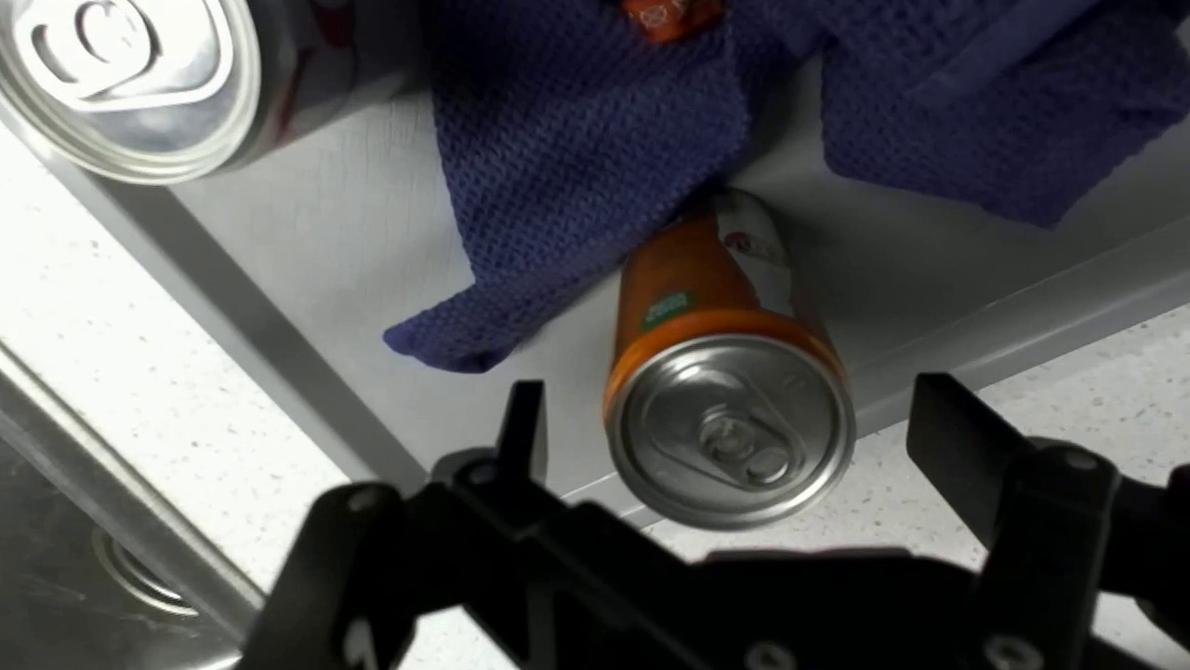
the orange can at pixel [730, 371] real-world length (inches) ... 3
the orange can at pixel [730, 371] - width (inches) ... 2
camera depth of the orange can at pixel [730, 371] (inches) ... 6
